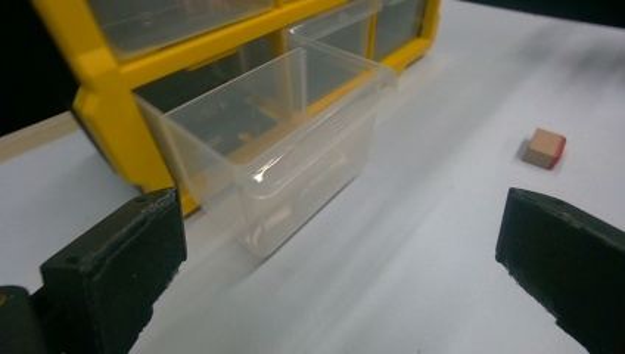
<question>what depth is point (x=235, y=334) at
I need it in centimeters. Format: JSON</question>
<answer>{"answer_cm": 18.7}</answer>
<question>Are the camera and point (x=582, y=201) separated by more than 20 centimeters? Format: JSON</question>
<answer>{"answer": true}</answer>
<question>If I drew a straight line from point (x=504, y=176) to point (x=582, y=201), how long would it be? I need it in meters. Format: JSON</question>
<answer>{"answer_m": 0.057}</answer>
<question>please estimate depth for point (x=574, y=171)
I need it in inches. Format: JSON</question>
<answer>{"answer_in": 10.7}</answer>
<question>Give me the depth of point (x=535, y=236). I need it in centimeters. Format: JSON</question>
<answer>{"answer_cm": 7.7}</answer>
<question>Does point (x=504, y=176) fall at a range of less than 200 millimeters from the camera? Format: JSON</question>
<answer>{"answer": false}</answer>
